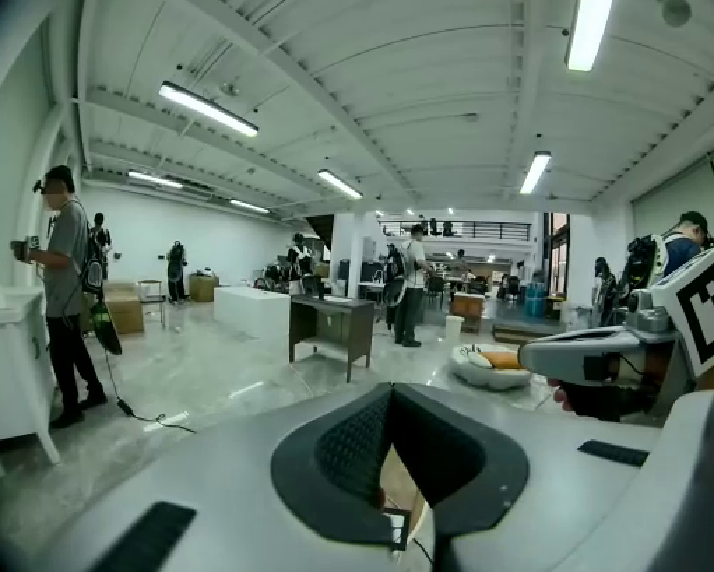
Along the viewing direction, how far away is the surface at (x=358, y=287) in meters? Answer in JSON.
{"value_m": 5.5}
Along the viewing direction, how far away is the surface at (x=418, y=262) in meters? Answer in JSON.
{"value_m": 3.1}
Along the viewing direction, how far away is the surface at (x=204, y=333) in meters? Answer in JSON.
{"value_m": 3.0}
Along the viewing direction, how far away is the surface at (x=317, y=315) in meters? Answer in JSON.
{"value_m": 2.6}
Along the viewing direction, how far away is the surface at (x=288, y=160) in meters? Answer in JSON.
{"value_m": 3.5}
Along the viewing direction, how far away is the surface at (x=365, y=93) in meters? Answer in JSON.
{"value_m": 1.8}
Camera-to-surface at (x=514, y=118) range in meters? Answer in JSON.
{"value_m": 1.6}
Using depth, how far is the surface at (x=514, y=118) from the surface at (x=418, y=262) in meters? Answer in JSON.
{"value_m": 2.3}
